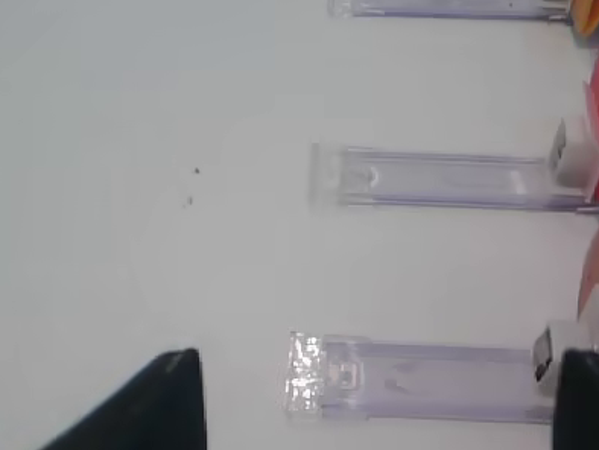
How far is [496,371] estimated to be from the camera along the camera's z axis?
32.7 centimetres

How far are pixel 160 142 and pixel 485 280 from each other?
0.20 meters

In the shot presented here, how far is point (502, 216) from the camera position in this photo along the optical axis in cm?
37.5

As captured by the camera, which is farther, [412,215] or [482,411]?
[412,215]

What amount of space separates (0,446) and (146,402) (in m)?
0.26

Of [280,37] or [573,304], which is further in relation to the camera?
[280,37]

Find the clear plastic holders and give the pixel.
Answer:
[417, 380]

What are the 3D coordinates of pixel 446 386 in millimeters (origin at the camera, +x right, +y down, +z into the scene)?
(65, 71, 325)

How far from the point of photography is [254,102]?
0.44 metres

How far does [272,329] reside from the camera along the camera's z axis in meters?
0.35

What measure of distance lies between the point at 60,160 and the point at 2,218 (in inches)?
1.70

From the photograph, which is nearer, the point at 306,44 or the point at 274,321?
the point at 274,321

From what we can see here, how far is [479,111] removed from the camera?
0.42 meters

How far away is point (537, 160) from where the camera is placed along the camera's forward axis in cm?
39.2

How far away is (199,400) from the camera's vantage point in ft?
0.39

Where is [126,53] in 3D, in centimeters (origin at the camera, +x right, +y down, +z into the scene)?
(-10.5, -10.5, 46.7)

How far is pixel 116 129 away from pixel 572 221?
254 mm

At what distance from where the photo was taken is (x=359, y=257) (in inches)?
14.52
